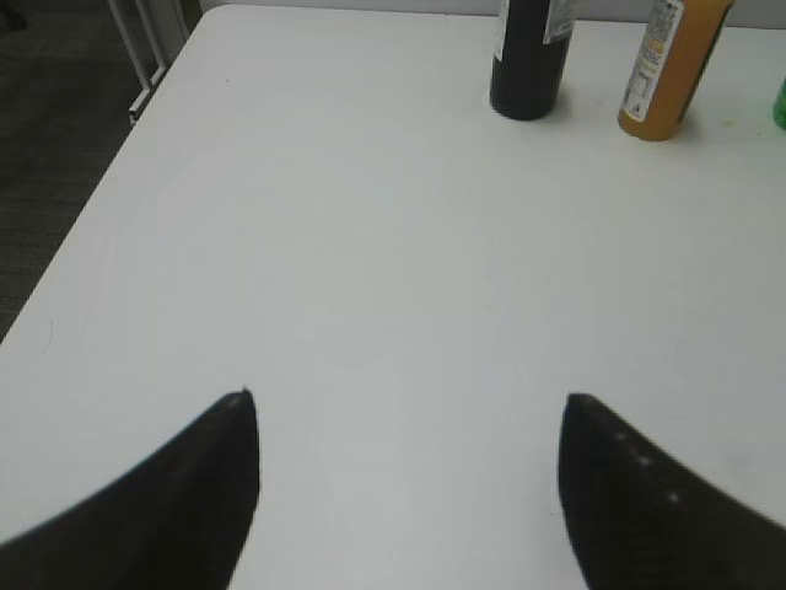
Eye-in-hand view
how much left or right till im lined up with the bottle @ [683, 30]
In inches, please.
8 inches right.
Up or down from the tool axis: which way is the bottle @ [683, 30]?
Up.
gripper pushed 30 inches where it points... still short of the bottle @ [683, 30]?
No.
